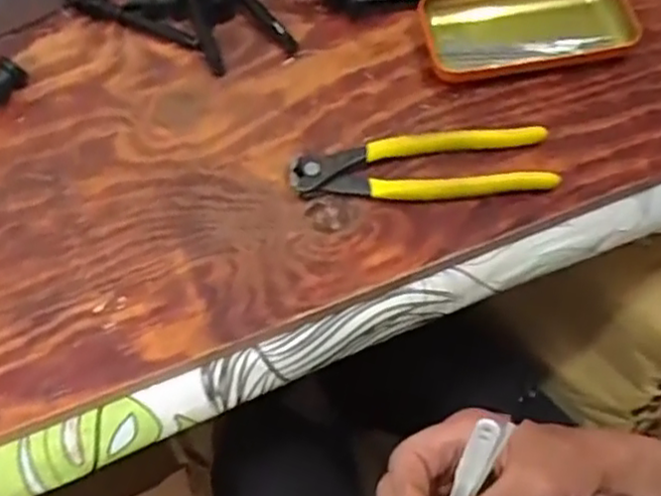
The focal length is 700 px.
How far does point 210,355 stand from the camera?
410 millimetres

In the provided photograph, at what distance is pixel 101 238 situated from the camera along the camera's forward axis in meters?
0.451

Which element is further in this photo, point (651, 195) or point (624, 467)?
point (651, 195)

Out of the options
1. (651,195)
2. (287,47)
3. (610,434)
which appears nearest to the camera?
(610,434)

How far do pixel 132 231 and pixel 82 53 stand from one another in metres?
0.178

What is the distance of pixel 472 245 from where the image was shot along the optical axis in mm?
434

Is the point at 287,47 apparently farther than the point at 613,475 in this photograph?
Yes

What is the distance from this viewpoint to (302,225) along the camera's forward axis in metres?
0.445

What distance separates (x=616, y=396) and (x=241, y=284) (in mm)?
433

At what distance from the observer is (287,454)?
68.5 cm

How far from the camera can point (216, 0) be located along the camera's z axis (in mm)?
548

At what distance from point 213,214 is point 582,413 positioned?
0.481 m

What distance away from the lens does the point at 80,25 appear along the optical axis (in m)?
0.549

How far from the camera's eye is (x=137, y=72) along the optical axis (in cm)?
53.1

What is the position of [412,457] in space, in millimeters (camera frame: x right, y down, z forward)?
(42, 107, 359)

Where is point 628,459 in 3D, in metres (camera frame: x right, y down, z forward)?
(0.170, 0.120, 0.400)

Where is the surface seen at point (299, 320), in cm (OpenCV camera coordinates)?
(-1.8, 4.3, 41.6)

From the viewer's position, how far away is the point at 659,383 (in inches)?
25.74

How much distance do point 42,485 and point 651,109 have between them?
1.511ft

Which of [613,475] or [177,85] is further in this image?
[177,85]

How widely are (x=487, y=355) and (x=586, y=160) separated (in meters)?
0.317

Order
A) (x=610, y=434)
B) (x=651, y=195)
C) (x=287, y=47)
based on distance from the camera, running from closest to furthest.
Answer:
1. (x=610, y=434)
2. (x=651, y=195)
3. (x=287, y=47)

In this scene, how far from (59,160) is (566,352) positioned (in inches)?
20.78
